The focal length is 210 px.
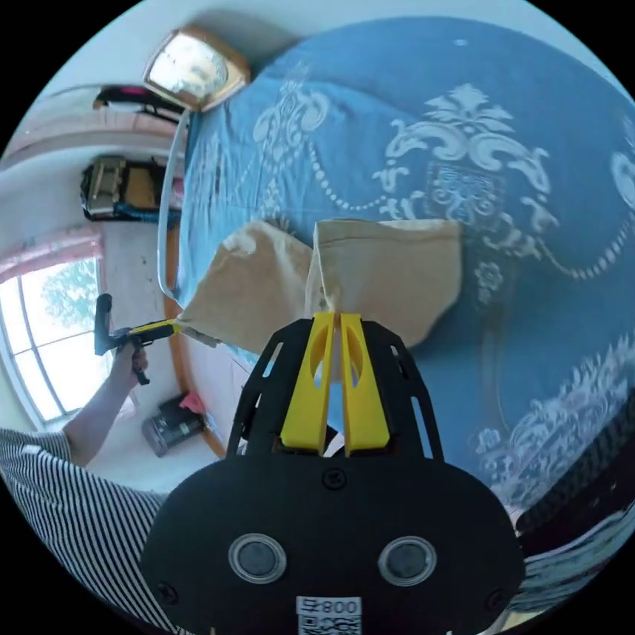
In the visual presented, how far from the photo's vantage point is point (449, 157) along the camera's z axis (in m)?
0.17

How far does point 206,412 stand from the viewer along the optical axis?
2880 mm

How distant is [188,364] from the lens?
2.83 m

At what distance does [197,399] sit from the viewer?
9.255 feet

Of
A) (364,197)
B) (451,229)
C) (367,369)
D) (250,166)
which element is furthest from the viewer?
(250,166)

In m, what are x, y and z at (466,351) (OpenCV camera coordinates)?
(0.186, 0.043, 0.217)

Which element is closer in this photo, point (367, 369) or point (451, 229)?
point (367, 369)

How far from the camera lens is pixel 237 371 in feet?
6.16

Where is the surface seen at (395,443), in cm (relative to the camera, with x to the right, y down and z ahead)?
(2.4, 4.1, 5.6)

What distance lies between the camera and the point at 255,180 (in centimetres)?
38.6

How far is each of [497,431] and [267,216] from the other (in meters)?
0.54

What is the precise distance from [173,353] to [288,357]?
3.50 metres

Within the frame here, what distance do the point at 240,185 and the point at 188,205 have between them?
0.36 m

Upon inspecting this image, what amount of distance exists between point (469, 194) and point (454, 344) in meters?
0.19

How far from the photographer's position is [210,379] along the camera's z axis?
2.40m

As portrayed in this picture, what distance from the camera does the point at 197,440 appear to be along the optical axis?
2.91 meters

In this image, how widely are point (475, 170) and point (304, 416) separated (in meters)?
0.29

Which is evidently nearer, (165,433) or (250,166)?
(250,166)

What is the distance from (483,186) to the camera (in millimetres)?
161

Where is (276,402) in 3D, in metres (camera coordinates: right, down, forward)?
(-0.015, 0.030, 0.070)

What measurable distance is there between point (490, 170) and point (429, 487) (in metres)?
0.30

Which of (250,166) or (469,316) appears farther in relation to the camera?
(250,166)

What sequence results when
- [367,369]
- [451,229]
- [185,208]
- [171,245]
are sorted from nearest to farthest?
[367,369] → [451,229] → [185,208] → [171,245]
